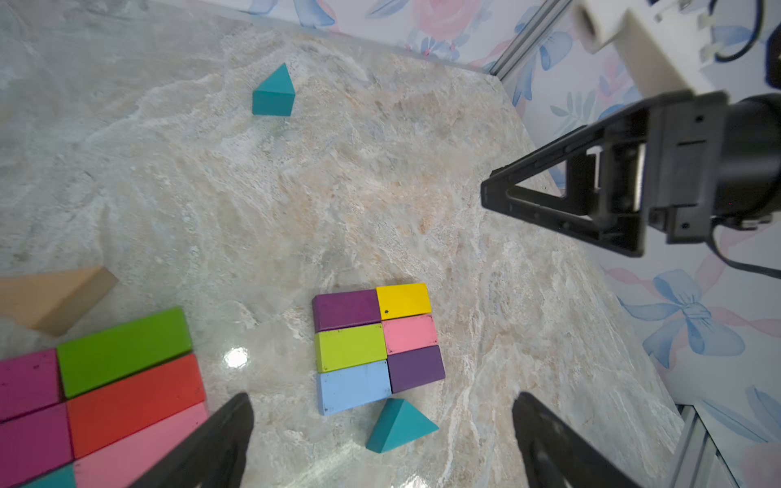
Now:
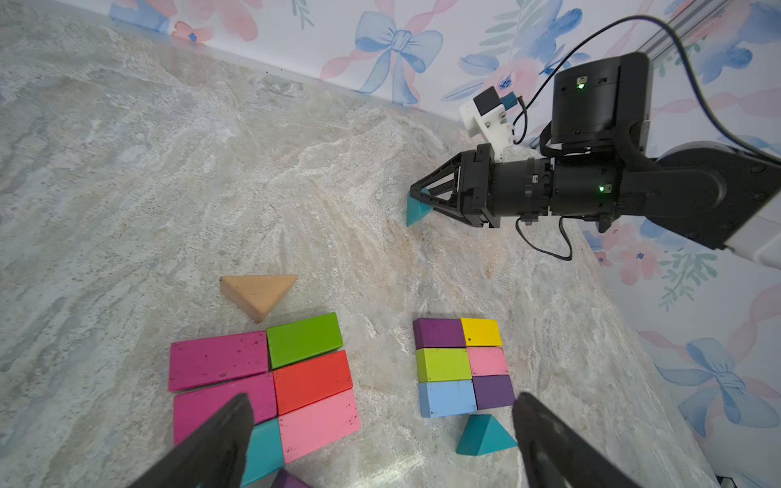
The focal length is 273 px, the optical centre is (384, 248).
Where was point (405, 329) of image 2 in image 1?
[300, 310]
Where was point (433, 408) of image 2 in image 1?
[328, 403]
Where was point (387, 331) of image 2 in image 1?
[274, 317]
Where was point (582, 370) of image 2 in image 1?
[535, 323]
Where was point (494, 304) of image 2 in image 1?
[429, 263]
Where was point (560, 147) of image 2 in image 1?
moved
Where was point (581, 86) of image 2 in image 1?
moved
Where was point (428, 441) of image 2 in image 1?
[328, 440]
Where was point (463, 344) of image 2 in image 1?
[377, 319]
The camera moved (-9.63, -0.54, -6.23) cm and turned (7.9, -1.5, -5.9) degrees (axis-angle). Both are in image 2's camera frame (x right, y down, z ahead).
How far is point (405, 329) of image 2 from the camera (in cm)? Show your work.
Match in image 1: (300, 310)
Lens distortion: small
Corrected for the turn = (300, 310) rotated by (-7.9, 1.5, 5.9) degrees = (297, 341)
Shift in x = 297 − 405 = -108 px
Pixels from centre = 297 − 384 = -87 px
Depth = (focal length × move right − pixels from centre × move ahead) / shift = (273 × (-9.63) − (-87) × (-6.23)) / (-108) = (-2628.99 − 542.01) / (-108) = -3171 / (-108) = 29.4 cm
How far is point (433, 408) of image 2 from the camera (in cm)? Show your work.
Match in image 1: (328, 403)
Lens distortion: small, but non-square pixels can throw off triangulation
Estimated depth ≈ 25.7 cm
